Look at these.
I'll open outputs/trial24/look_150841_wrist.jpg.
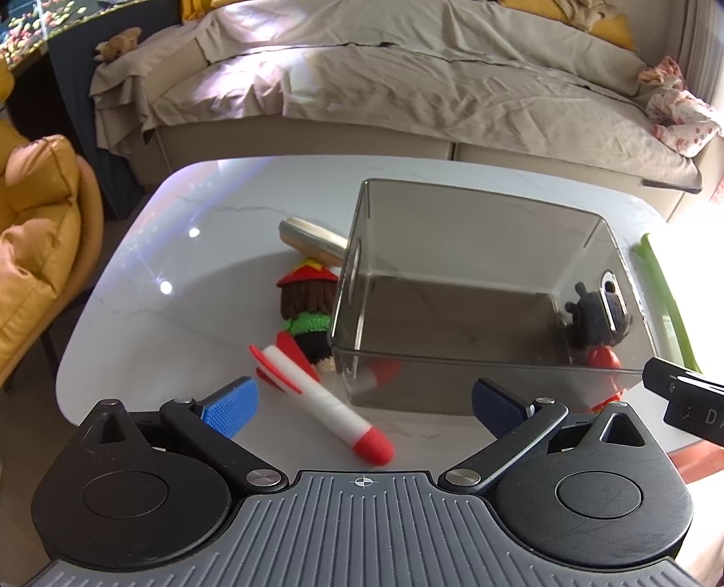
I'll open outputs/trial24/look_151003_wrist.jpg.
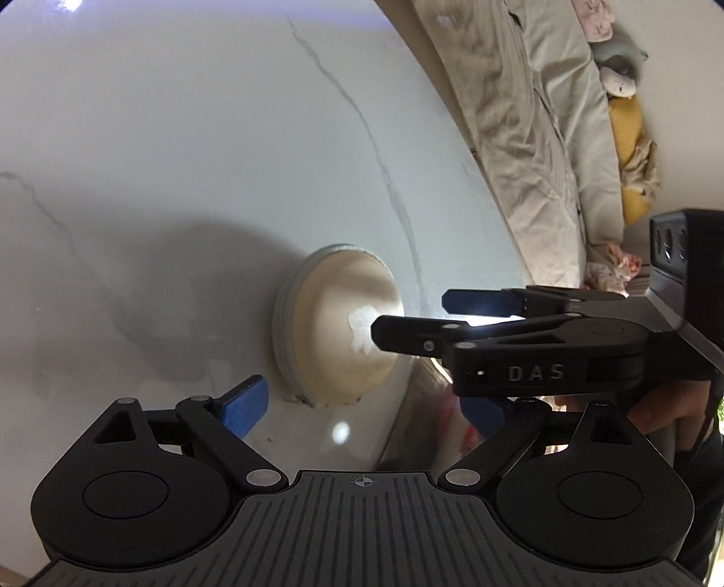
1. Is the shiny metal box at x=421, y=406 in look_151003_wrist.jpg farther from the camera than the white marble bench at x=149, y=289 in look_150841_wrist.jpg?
no
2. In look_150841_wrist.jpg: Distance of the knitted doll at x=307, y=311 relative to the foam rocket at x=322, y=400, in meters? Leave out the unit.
0.100
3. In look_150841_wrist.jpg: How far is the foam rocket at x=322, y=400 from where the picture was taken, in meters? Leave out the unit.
0.326
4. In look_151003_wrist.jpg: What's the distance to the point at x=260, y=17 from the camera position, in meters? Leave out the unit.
0.181
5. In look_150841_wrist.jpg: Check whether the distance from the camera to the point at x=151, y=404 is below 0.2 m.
no
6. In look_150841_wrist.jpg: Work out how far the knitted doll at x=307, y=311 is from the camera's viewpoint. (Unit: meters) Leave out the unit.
0.366
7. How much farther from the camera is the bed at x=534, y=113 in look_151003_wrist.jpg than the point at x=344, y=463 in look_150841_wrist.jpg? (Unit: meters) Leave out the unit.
0.471
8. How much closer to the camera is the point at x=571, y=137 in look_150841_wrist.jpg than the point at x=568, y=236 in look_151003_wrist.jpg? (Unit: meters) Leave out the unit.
0.181
